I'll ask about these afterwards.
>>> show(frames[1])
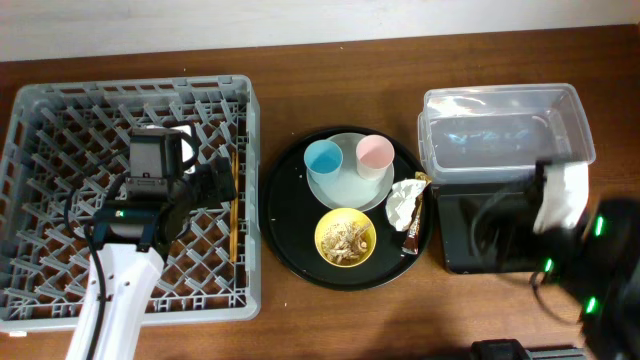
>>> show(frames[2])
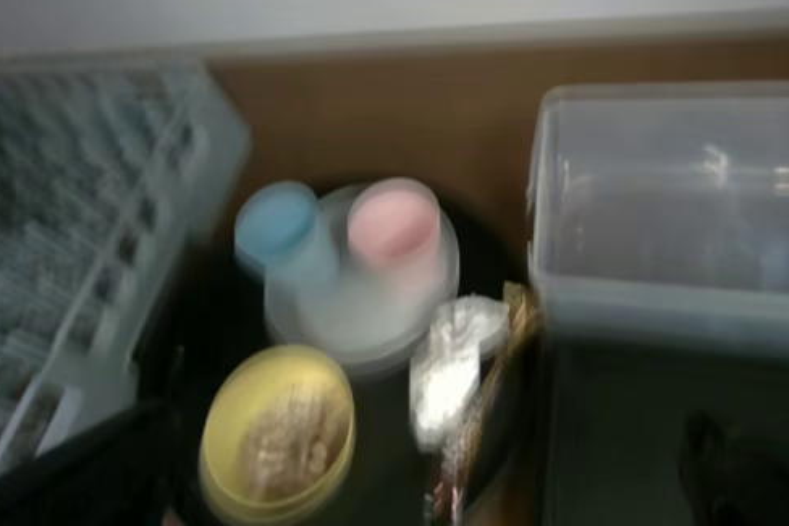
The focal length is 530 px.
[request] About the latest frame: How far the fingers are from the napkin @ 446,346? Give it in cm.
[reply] 31.7 centimetres
